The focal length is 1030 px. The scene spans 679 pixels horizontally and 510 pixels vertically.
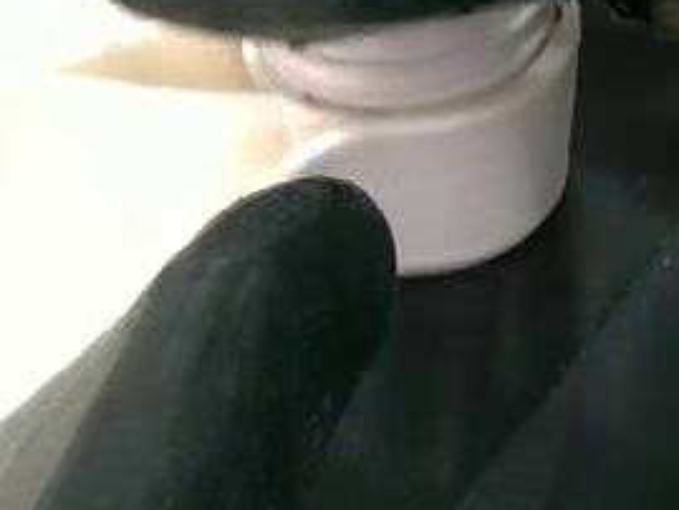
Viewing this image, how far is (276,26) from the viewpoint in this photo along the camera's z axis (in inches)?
4.66

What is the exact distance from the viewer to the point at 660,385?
14.0 centimetres

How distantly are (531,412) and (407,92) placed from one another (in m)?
0.048

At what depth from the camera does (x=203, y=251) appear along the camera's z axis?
0.084 metres

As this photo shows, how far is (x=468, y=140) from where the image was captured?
14.1cm

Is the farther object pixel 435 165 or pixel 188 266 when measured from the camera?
pixel 435 165

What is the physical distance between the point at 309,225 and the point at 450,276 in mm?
78

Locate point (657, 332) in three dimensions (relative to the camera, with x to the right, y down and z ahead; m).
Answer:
(0.047, 0.011, 0.148)

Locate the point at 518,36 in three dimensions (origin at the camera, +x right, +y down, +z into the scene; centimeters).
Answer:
(2.4, -2.9, 13.3)

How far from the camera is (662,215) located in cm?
16.3

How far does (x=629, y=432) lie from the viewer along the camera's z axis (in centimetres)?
13.6

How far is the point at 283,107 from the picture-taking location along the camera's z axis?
0.467 ft

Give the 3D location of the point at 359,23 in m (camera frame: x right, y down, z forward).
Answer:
(0.002, -0.026, 0.114)

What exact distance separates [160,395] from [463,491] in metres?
0.079

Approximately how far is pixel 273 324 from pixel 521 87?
7.6 cm

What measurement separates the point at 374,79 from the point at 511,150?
2.4 cm

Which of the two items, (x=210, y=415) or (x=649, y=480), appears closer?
(x=210, y=415)

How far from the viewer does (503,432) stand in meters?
0.142

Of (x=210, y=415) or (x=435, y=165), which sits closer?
(x=210, y=415)

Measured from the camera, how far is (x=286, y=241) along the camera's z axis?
84 mm
